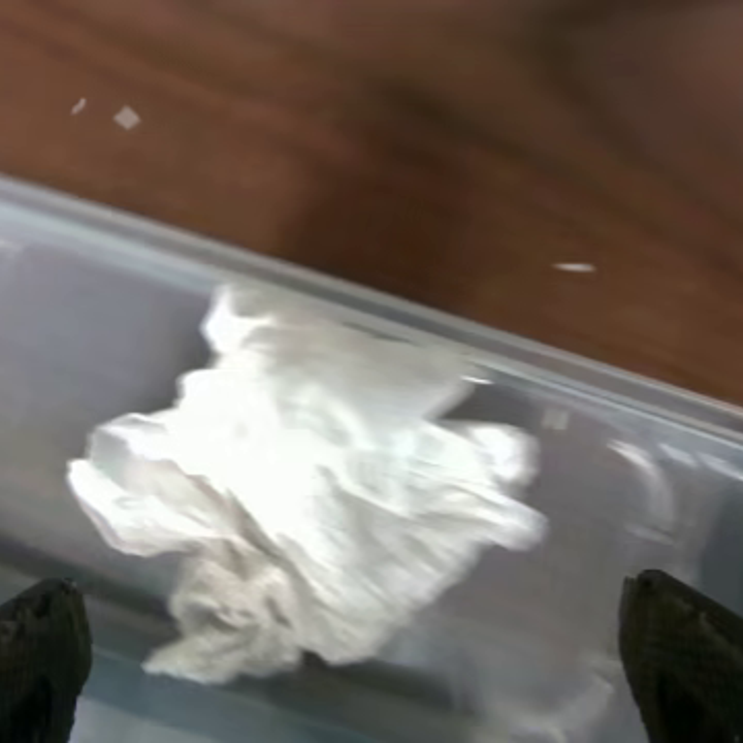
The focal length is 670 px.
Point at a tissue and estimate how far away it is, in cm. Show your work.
Position in the image: (331, 502)
Edge pixels: (211, 366), (392, 632)
Span in pixels = √((392 − 211)² + (632 − 366)²) = 322 px
Actual span ≈ 10.2 cm
Depth = focal length × actual span / span in pixels = 670 × 10.2 / 322 = 21.2 cm
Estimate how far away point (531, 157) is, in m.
0.227
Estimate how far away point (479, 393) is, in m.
0.220
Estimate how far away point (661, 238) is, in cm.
22.5
